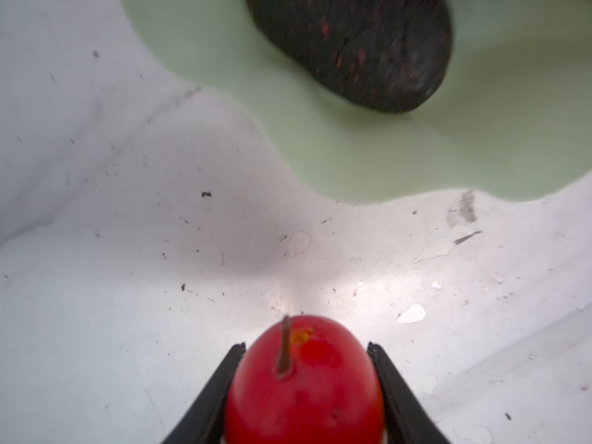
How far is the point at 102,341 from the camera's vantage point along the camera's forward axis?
168 mm

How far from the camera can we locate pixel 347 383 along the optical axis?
63mm

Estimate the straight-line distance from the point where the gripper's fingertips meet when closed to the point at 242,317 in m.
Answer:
0.076

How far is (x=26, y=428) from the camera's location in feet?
0.593

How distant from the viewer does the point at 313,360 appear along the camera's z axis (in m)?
0.064

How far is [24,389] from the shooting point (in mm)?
176

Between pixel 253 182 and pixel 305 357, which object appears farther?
pixel 253 182

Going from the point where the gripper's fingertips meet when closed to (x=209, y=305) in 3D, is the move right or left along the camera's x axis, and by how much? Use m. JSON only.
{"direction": "left", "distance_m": 0.058}

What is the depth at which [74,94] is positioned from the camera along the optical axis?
0.145 meters

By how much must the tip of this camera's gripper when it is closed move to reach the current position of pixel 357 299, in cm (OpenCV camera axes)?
(3.5, -0.4, 6.1)

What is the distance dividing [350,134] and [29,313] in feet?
0.725

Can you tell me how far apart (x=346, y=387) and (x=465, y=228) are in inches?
5.03

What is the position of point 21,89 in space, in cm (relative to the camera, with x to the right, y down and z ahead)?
(-15.3, -7.0, 14.6)

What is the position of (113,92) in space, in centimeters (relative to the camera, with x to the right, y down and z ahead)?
(-10.2, -6.8, 14.4)

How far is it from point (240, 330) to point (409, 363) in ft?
0.367

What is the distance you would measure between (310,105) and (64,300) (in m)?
0.188

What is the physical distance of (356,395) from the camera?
63mm

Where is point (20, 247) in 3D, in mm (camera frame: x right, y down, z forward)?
(-168, 15, 160)

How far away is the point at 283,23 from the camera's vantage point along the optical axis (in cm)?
9.9

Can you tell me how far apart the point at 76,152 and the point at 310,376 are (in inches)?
6.84

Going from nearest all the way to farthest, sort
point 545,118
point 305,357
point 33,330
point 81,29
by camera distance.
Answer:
point 305,357 < point 545,118 < point 81,29 < point 33,330

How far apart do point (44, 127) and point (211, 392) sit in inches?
6.74

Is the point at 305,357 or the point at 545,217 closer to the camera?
the point at 305,357

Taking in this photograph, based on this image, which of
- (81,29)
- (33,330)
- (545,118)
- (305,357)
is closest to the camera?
(305,357)

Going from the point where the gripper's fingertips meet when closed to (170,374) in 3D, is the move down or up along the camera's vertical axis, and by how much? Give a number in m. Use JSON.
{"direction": "down", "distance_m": 0.044}

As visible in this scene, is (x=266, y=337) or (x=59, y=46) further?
(x=59, y=46)

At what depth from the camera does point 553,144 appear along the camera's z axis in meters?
0.086
